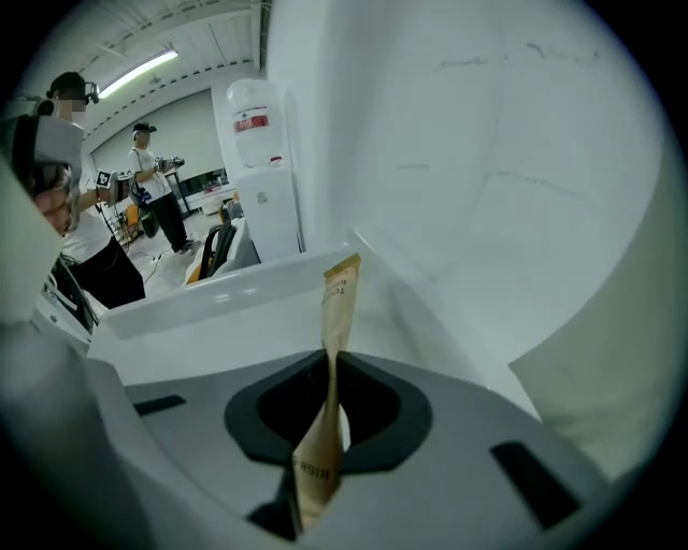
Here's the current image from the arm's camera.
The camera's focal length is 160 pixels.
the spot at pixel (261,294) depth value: 8.8 in
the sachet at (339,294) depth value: 4.7 in
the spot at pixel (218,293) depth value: 8.0 in
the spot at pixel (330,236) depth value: 17.7 in
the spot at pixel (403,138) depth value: 5.0 in
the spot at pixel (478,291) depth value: 4.1 in
